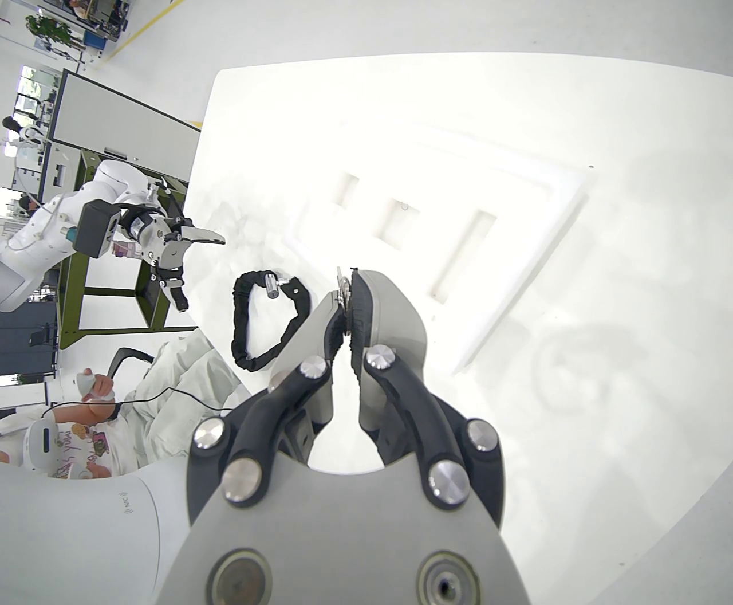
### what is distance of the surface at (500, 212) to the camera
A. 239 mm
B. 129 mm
A. 239 mm

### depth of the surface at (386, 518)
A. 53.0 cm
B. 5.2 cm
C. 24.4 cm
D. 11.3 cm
B. 5.2 cm

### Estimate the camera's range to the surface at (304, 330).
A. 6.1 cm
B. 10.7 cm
B. 10.7 cm

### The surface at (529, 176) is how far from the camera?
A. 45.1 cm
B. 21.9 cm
B. 21.9 cm

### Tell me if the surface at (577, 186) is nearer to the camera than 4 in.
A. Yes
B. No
B. No

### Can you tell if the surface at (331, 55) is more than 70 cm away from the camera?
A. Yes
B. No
A. Yes

